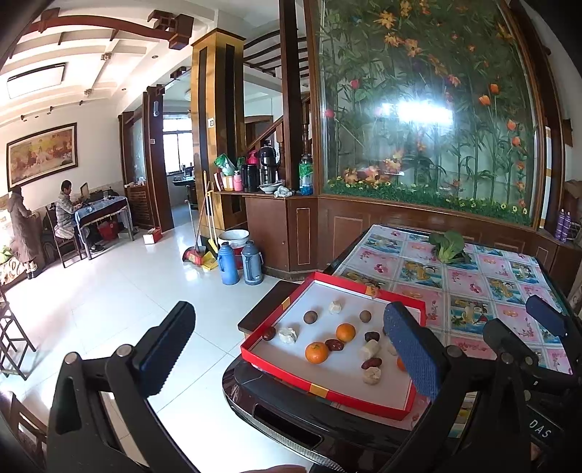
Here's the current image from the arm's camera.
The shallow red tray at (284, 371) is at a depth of 0.256 meters.
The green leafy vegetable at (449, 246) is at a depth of 0.537 meters.
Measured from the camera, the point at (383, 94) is 1.178 meters away.
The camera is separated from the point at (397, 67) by 1.045 meters.
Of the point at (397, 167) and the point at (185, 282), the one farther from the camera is the point at (185, 282).
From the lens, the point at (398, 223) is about 1.364 meters away.
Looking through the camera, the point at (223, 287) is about 1.776 meters away.
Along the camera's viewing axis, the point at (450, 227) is 1.180 meters out.
